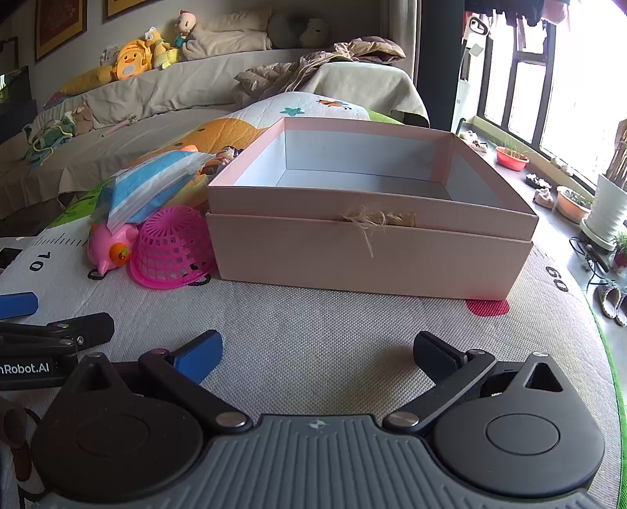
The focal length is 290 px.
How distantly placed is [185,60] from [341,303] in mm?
1614

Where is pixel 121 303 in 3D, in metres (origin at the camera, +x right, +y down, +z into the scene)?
(-0.139, 0.028, 0.173)

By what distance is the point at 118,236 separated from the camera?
183mm

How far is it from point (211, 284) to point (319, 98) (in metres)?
0.579

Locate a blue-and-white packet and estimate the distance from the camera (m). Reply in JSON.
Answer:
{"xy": [149, 188], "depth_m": 0.194}

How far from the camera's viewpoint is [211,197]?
0.154 m

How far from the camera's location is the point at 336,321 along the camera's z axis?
0.169 metres

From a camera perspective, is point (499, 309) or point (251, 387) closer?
point (251, 387)

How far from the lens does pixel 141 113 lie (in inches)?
50.38

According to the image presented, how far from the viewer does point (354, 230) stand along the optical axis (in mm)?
154

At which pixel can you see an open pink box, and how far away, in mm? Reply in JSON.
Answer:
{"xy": [368, 251], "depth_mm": 162}

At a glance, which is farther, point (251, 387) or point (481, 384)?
point (251, 387)

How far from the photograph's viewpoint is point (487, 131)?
2.868 metres

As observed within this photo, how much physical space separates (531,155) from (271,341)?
3.067m

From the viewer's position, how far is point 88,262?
0.670ft

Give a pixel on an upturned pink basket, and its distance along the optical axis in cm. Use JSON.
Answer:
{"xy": [173, 251], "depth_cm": 18.3}

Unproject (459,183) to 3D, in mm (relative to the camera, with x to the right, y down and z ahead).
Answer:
(146, -83, 268)

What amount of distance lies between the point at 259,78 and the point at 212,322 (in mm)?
1101

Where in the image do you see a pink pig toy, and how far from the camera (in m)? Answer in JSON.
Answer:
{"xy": [112, 245], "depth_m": 0.180}

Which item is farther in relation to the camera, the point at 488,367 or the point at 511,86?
the point at 511,86

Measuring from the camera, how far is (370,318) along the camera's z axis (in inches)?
6.68
